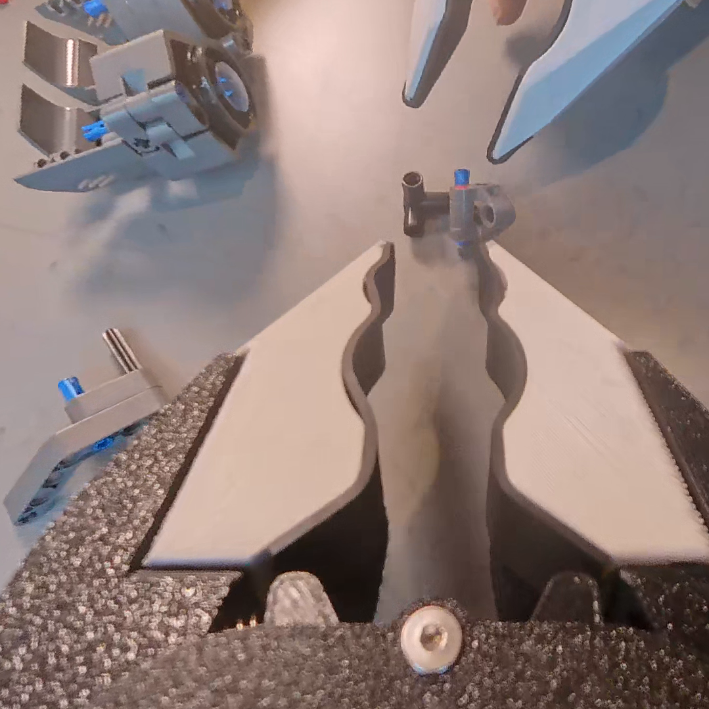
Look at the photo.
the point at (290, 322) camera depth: 107 millimeters
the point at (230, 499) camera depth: 76 millimeters
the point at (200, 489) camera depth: 78 millimeters
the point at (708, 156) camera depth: 160 millimeters
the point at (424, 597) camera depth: 148 millimeters
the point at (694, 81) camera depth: 167 millimeters
